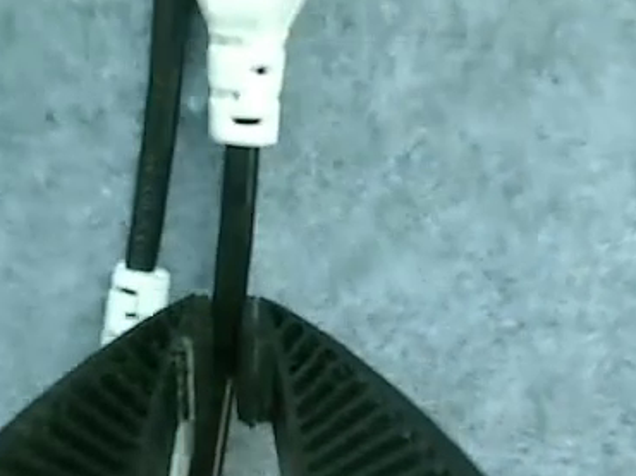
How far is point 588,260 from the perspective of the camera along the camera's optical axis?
0.143 m

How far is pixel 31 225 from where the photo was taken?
13.1cm

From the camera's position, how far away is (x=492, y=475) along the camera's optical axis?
15.7 centimetres

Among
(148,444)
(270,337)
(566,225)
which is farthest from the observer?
(566,225)

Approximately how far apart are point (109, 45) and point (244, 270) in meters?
0.043

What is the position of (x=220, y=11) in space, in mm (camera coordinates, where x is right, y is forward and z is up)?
(-14, 106, 32)

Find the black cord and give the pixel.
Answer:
(234, 219)

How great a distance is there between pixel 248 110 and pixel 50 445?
5.2 cm

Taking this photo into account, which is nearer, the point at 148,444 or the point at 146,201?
the point at 148,444

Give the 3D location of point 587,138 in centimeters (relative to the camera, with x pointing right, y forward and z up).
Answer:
(4.6, 13.5, 1.7)

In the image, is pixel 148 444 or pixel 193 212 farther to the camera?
pixel 193 212

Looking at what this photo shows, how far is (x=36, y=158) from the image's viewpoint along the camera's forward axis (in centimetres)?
12.7

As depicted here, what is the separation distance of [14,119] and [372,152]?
0.197 ft

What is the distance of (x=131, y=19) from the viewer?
0.121 metres

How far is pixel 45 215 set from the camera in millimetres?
131

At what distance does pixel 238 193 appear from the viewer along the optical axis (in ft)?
0.398

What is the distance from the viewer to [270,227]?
135 millimetres
